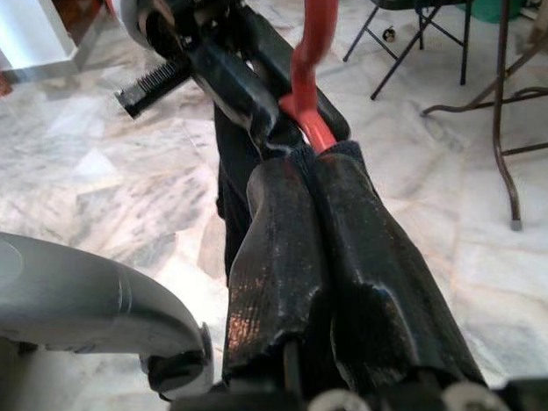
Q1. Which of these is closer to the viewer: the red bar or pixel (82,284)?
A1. the red bar

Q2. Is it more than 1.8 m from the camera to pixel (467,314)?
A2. no

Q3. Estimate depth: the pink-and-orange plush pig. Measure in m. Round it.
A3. pink-and-orange plush pig not visible

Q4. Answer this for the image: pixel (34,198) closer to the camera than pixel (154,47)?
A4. no

